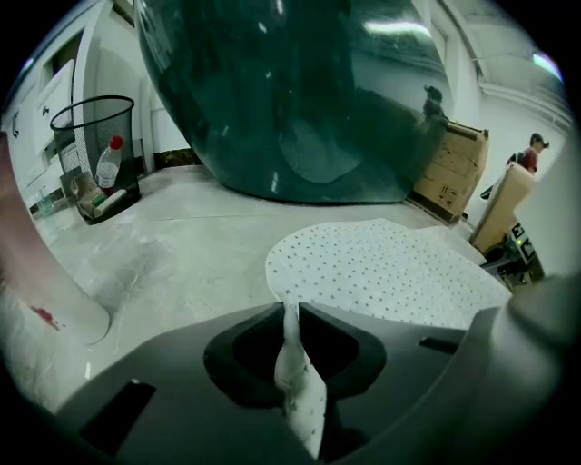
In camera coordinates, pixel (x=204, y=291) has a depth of 12.4 centimetres.
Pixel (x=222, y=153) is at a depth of 23.8 centimetres.
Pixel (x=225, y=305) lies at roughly 11.8 centimetres from the camera.
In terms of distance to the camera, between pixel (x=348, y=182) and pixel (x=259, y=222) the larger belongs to pixel (x=348, y=182).
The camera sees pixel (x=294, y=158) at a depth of 23.0 centimetres.
